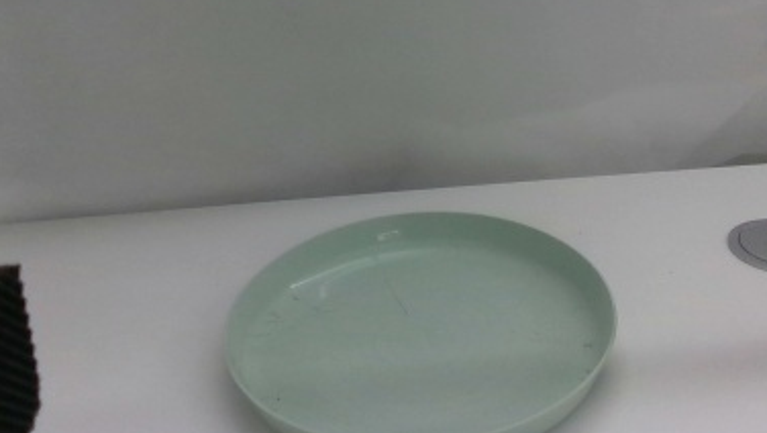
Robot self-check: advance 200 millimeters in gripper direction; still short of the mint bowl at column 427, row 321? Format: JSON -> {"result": true}
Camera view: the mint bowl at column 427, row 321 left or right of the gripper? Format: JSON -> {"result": "right"}
